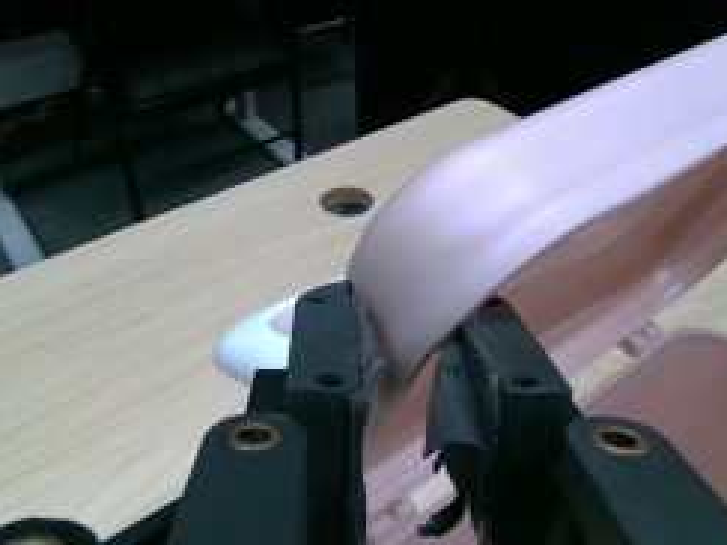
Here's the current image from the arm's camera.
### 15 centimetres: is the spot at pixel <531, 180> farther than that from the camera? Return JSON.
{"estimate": false}

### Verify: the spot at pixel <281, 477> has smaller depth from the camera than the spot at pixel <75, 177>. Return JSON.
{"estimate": true}

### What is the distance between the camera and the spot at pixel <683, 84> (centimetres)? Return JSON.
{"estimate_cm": 10.8}

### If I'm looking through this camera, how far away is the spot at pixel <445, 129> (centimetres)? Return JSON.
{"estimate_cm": 70.3}

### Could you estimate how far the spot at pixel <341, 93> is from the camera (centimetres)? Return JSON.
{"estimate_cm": 222.4}

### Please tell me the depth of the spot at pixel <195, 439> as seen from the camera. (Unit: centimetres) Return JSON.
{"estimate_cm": 39.4}

